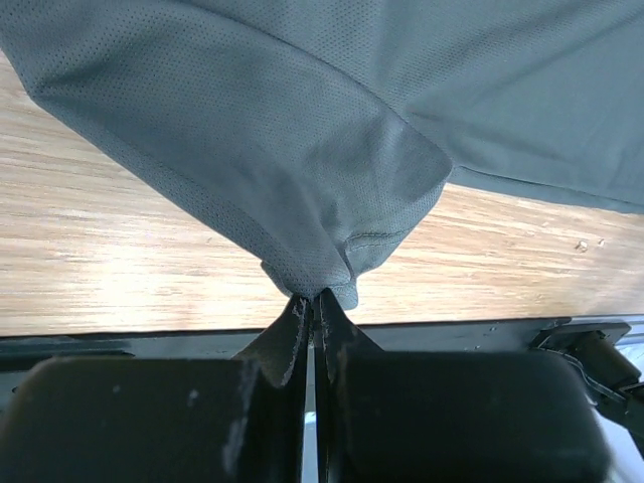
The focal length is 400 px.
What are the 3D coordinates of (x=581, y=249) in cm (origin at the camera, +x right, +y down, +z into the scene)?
(22.4, 0.5, 33.9)

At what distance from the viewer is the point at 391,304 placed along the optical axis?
0.289 meters

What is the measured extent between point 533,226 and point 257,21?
9.65 inches

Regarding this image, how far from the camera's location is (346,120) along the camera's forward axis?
17.3 centimetres

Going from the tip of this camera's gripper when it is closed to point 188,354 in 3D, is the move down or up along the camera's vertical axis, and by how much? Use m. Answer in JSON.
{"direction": "down", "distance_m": 0.049}

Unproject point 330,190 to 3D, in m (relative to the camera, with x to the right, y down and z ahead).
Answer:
(0.004, -0.026, 0.191)

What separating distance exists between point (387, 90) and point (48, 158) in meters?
0.136

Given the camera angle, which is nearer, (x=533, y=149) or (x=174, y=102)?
(x=174, y=102)

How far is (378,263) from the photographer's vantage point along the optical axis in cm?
23.6

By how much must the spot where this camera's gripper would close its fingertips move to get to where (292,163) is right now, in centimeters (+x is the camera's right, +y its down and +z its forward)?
(-1.0, -5.4, 2.7)

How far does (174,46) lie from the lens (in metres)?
0.132

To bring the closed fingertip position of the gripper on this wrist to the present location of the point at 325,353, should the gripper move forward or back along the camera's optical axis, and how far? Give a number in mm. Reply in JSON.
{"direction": "back", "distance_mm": 66}

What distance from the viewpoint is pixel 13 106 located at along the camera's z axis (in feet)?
0.419

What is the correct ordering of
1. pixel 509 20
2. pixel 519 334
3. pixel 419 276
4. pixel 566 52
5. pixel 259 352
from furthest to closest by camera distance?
pixel 519 334, pixel 419 276, pixel 566 52, pixel 509 20, pixel 259 352

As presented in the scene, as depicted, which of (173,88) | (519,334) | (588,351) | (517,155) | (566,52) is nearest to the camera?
(173,88)

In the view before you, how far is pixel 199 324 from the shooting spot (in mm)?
227

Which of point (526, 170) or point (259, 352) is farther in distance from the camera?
point (526, 170)

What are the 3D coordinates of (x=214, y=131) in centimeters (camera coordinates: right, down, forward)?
(-4.3, -4.5, 15.7)

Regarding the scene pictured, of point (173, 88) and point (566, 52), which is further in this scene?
point (566, 52)

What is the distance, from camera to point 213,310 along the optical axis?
22.4cm

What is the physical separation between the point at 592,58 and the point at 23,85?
25.3 centimetres

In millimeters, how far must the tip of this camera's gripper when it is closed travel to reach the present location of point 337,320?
44

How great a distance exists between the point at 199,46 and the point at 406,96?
9.0 cm

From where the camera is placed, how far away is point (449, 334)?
1.151 ft

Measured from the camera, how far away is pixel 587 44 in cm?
19.7

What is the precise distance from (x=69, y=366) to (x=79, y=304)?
0.597 feet

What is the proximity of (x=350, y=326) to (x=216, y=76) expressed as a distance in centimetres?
10.4
